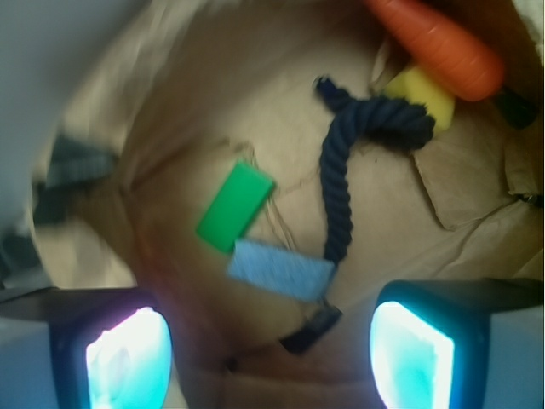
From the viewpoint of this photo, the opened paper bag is 7.0 in away.
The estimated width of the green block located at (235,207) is 1.2 in.
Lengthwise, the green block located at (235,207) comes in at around 2.4 in.
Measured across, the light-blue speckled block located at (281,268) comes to 1.1 in.
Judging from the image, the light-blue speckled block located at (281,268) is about 2.6 in long.
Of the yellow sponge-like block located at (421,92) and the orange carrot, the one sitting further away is the yellow sponge-like block.
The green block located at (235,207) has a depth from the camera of 7.5 in.
